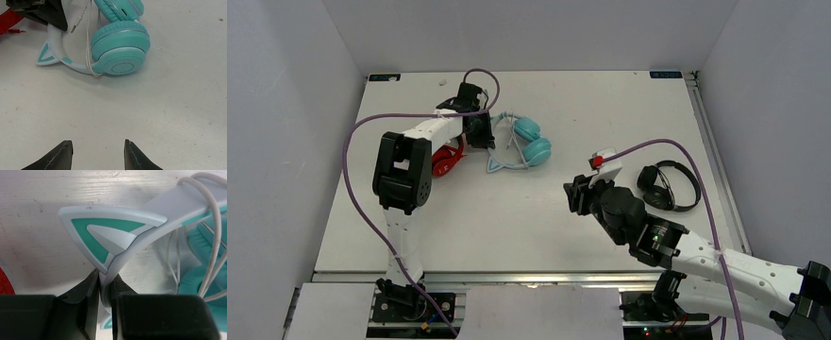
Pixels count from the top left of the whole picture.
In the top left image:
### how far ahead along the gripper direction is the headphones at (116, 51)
7.8 inches or so.

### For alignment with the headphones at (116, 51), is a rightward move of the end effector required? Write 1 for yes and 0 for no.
1

